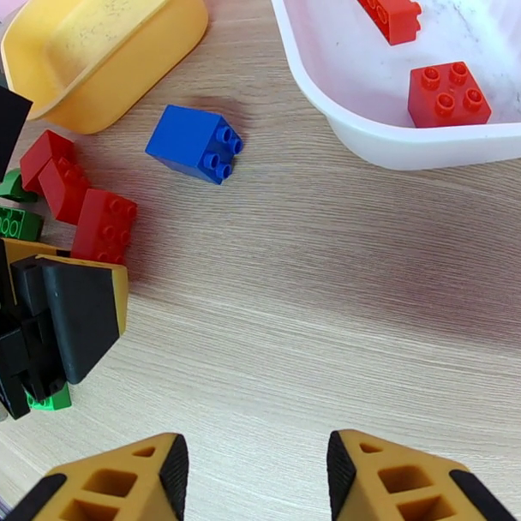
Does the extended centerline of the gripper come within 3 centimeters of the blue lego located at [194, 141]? nope
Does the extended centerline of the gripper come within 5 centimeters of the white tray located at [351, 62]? nope
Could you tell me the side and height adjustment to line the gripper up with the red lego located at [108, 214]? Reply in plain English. Needs 8.8 centimeters left and 2.2 centimeters up to point at the red lego located at [108, 214].
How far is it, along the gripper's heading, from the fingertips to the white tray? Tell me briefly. About 16.5 centimeters.
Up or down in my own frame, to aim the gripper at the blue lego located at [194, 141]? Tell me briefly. Move up.
